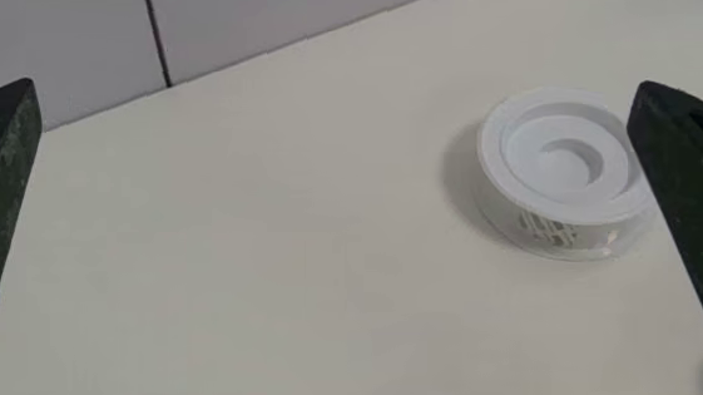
Q: How far off is pixel (593,345) from whoever took this picture, in millimeters? Tell me briefly.
A: The depth is 439 millimetres.
Q: What's the z-distance of pixel (450,263) from the camera, in millimeters? Tell me briefly.
A: Approximately 473 millimetres.
Q: Which sits further from the lens, pixel (231,0) or pixel (557,320)? Tell me briefly.
A: Looks like pixel (231,0).
Q: How far apart are pixel (231,0) and pixel (450,263) in real space, point to point, in millimeters? Tell me briefly.
A: Straight line: 229 millimetres.
Q: Is pixel (110,379) nearer than 820 millimetres to the camera or not? Reply YES or NO.
A: YES
Q: What's the depth to pixel (327,4), in millimeters? Tell me briefly.
A: About 584 millimetres.
Q: How far are pixel (327,4) and pixel (593,345) from each other, in millimeters? Tell me briefly.
A: Straight line: 296 millimetres.
Q: distance camera pixel (24,16)
(in millimeters) Tell me briefly.
A: Somewhere near 471 millimetres.
